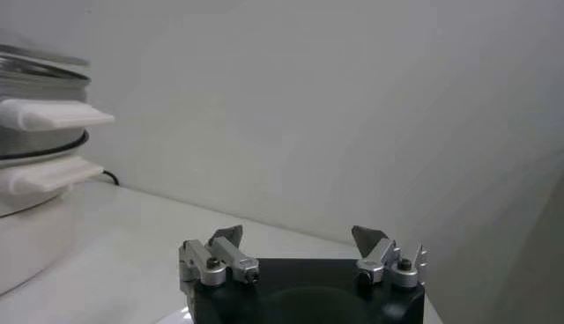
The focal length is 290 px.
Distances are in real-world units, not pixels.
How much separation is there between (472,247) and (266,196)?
1.332 feet

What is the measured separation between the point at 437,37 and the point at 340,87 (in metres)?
0.177

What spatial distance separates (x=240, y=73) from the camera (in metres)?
0.532

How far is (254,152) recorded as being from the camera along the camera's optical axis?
557 mm

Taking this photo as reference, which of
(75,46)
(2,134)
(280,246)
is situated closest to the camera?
(2,134)

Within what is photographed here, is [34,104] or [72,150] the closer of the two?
[34,104]

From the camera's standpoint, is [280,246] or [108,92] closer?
[280,246]

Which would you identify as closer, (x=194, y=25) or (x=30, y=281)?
(x=30, y=281)

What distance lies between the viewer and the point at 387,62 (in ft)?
1.626

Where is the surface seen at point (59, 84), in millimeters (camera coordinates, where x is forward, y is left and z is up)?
(269, 213, 75)

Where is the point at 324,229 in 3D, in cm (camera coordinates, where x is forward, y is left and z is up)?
(57.1, -7.8, -13.1)

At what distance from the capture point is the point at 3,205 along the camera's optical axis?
0.828ft

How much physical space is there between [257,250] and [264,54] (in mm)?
343

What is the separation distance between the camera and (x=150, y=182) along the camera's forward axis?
1.956 feet

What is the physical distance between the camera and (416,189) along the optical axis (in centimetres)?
53.3

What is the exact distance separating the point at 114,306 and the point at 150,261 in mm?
87

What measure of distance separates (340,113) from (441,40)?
0.204m

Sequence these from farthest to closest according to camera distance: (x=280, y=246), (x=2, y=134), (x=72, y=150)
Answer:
(x=280, y=246)
(x=72, y=150)
(x=2, y=134)

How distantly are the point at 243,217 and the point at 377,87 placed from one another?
0.355m

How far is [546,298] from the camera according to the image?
0.546 metres

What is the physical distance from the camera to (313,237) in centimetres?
56.6

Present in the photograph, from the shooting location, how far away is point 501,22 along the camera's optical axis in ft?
1.520

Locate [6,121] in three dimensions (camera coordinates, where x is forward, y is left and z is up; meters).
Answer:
(0.228, 0.221, 0.033)
